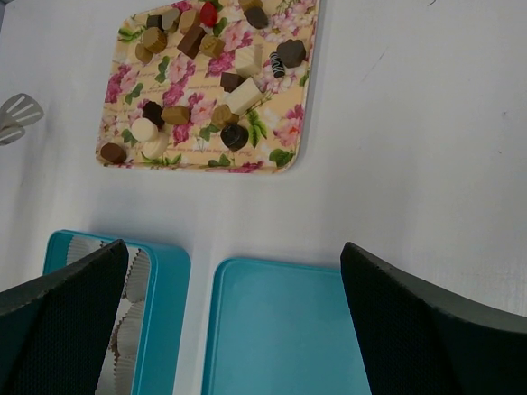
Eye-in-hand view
Horizontal side of the fingertips where the tan candy at x=154, y=41 appears: left
Horizontal move in the image needed to bring the white candy at x=247, y=95 to the tan candy at x=154, y=41: left.
The sideways direction that takes the gripper away from the dark brown candy at x=291, y=50 is left.
